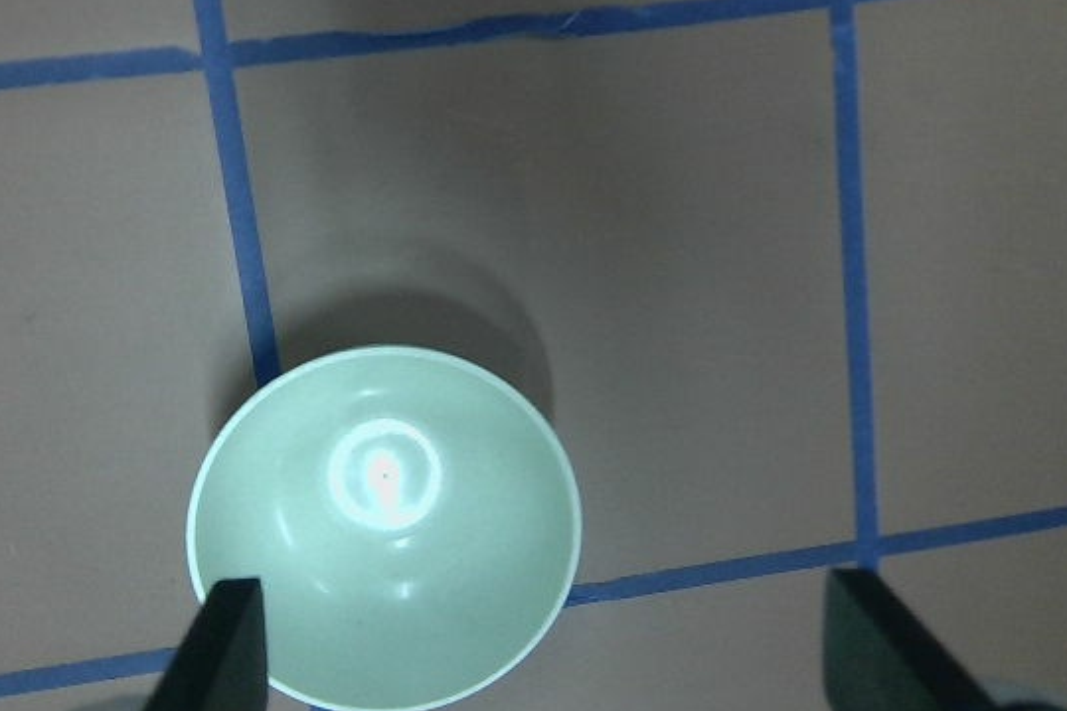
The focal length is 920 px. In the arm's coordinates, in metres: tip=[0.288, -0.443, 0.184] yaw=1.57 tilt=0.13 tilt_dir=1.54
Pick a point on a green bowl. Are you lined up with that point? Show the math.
Green bowl: at (394, 492)
Spot straight below the gripper: (445, 374)
Offset right in the picture ≈ -0.018 m
Offset up in the picture ≈ -0.054 m
Picture right, in the arm's axes = (cos(yaw), sin(yaw)) = (cos(1.57), sin(1.57)) = (0.001, 1.000)
Picture up, in the arm's axes = (-sin(yaw), cos(yaw)) = (-1.000, 0.001)
Move = offset right × picture right + offset up × picture up = -0.018 × (0.001, 1.000) + (-0.054) × (-1.000, 0.001) = (0.054, -0.018) m
New position = tip + move = (0.288, -0.443) + (0.054, -0.018) = (0.342, -0.461) m
Distance to move = √(0.054² + (-0.018)²) = 0.057 m
Lined up (within 0.02 m)? 0.057 ≥ 0.02, so no
